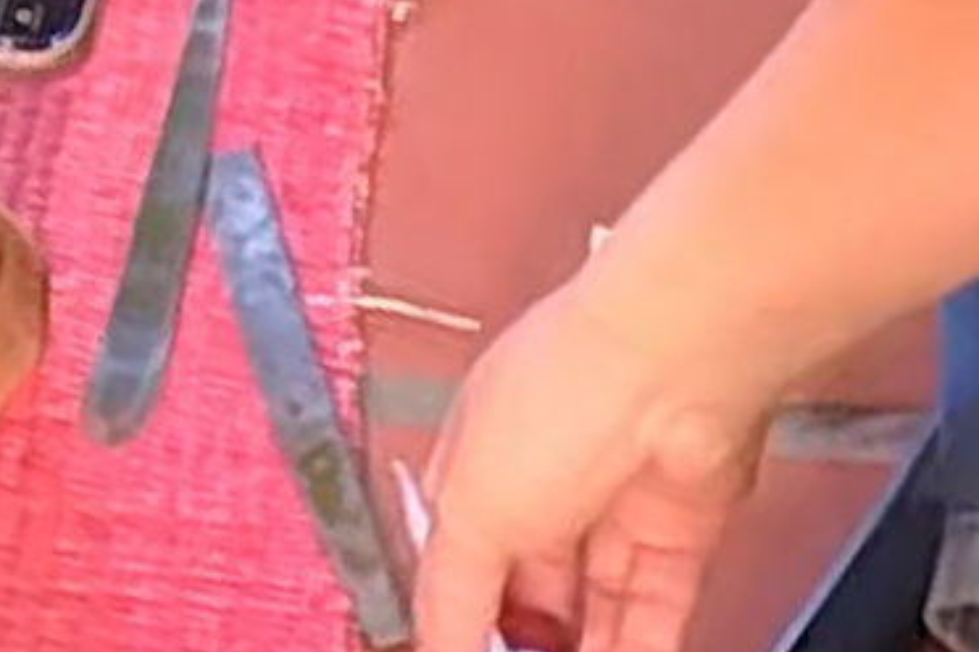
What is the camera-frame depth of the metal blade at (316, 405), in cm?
61.3
